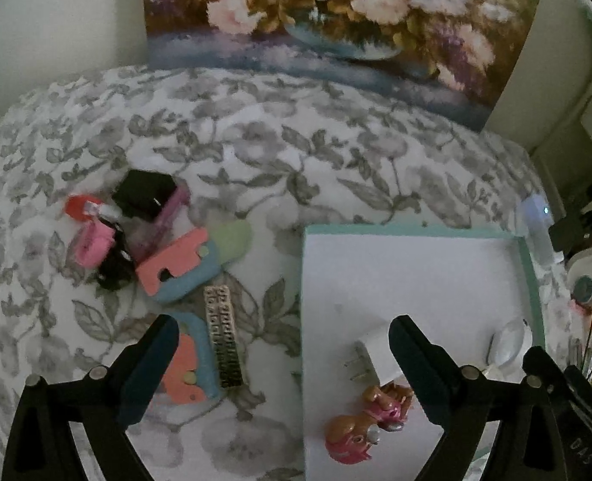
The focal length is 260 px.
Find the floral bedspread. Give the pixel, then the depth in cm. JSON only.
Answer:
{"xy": [240, 138], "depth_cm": 27.3}

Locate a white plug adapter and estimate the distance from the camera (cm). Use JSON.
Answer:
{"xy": [373, 352], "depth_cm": 17.1}

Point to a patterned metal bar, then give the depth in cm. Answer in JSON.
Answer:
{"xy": [225, 335], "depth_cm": 17.8}

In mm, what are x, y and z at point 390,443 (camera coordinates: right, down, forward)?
(83, 171, 164)

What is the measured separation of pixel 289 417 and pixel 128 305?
162 millimetres

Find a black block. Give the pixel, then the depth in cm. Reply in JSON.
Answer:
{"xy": [144, 195], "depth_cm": 20.2}

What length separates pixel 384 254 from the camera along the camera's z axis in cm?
23.1

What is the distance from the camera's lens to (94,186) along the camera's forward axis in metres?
0.226

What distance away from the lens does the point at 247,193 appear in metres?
0.244

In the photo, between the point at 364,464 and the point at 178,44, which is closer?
the point at 364,464

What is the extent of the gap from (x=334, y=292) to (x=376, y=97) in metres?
0.307

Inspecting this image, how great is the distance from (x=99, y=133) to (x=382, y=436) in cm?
47.0

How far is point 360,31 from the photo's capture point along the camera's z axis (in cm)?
27.2

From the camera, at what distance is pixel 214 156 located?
0.259m

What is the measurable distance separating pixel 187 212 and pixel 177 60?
0.295 m

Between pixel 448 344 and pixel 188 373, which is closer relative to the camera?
pixel 188 373

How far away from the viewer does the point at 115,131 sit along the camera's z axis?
26.4 cm

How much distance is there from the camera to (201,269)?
19.4cm

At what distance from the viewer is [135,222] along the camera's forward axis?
0.718 ft

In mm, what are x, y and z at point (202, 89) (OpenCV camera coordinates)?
(-128, -214, 309)

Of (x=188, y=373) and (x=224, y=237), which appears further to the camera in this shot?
(x=224, y=237)
